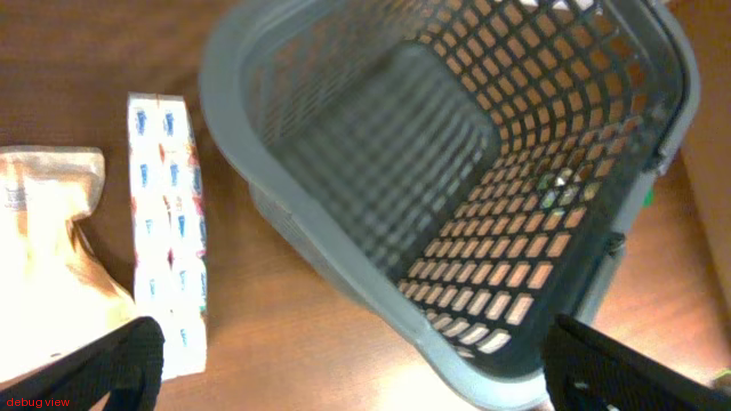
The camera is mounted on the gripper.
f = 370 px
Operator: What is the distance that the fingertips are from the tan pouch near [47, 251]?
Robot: Approximately 39.2 cm.
